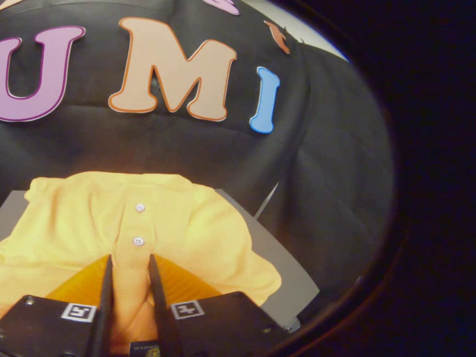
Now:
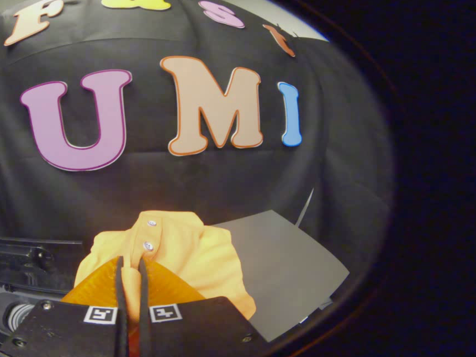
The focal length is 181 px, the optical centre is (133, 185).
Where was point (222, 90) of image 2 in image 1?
[186, 55]
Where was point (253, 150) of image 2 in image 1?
[213, 124]
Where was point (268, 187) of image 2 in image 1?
[223, 167]
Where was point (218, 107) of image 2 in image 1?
[177, 70]
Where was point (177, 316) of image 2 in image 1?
on the gripper
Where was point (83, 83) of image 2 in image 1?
[37, 37]
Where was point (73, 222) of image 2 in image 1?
[5, 178]
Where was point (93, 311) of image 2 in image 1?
on the gripper
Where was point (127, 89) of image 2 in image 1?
[78, 43]
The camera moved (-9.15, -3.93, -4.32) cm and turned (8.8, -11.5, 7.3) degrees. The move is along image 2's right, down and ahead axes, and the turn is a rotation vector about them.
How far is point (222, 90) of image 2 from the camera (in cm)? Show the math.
Same point in image 1: (186, 55)
Lens distortion: too large to triangulate
Depth by eye ~ 38.7 cm
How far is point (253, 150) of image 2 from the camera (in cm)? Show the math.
Same point in image 1: (213, 124)
Lens distortion: too large to triangulate
Depth by eye ~ 46.1 cm
